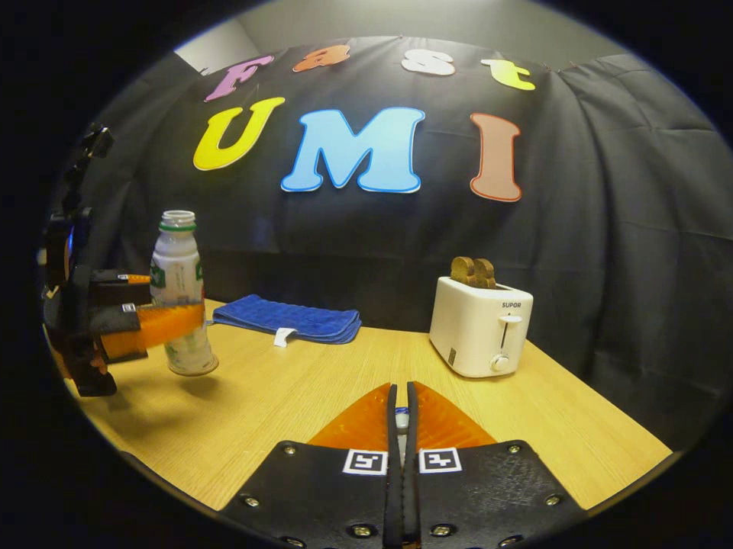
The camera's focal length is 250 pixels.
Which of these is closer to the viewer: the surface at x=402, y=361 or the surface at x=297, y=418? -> The surface at x=297, y=418 is closer.
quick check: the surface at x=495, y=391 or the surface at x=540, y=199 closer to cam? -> The surface at x=495, y=391 is closer to the camera.
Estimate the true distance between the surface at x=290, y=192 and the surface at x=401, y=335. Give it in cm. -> 49.2 centimeters
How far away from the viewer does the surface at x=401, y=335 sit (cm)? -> 53.8 centimeters or so.
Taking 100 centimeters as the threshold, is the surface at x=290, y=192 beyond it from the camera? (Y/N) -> N
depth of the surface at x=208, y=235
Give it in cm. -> It's roughly 62.2 centimeters from the lens.
